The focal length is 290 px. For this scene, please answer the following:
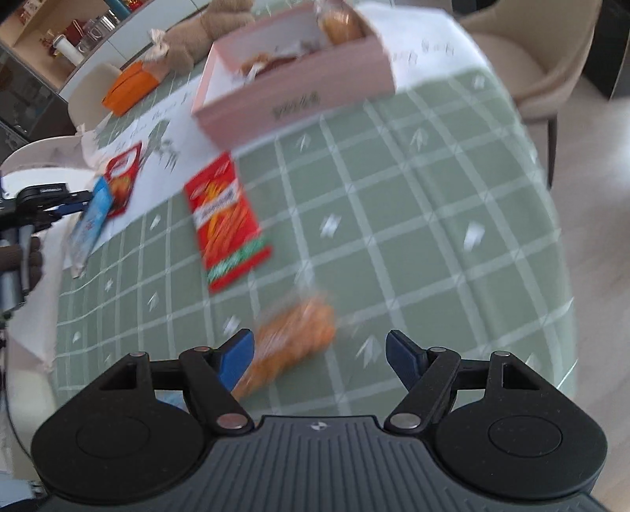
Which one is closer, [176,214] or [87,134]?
[176,214]

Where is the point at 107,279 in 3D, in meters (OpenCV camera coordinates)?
(-0.276, 0.019, 0.314)

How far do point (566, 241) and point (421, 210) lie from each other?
1.04 meters

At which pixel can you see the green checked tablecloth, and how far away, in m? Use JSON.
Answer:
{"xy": [433, 221], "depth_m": 0.199}

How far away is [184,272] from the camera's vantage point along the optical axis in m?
0.26

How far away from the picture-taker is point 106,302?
30.0 cm

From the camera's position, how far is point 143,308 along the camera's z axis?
27.0 cm

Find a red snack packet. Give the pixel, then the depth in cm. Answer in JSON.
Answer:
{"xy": [225, 221], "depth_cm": 25.5}

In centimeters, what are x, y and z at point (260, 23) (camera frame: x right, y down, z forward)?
(-8.2, -34.0, 30.5)

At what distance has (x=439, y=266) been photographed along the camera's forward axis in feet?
0.62

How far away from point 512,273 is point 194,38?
0.63 metres

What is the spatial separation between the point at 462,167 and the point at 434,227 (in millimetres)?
60

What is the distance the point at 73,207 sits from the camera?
1.046 ft

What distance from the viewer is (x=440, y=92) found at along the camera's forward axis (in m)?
0.24

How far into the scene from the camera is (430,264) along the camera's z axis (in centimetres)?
19.0

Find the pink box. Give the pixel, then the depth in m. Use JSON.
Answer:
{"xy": [299, 91], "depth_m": 0.243}

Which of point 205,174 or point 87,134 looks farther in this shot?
point 87,134

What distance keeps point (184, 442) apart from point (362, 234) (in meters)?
0.19

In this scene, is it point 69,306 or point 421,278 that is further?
point 69,306

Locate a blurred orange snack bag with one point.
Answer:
[291, 343]

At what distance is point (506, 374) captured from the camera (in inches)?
2.87
